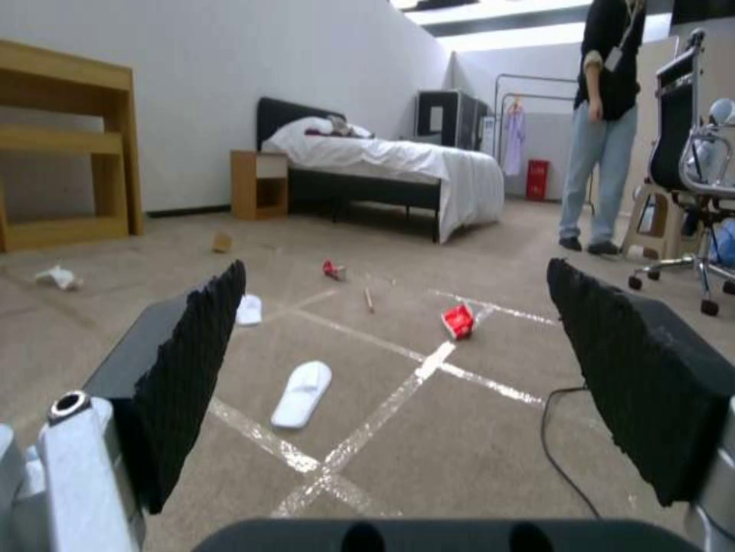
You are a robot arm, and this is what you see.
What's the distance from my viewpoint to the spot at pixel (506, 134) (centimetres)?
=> About 509.9cm.
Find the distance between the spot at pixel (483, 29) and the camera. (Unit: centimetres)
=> It's about 692.2cm away.
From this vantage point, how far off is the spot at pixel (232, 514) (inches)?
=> It's about 25.2in away.
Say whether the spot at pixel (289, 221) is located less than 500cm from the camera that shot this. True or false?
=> True
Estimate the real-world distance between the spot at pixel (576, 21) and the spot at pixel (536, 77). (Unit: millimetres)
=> They're about 826mm apart.
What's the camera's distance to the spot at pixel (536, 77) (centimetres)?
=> Estimated at 653.1cm.
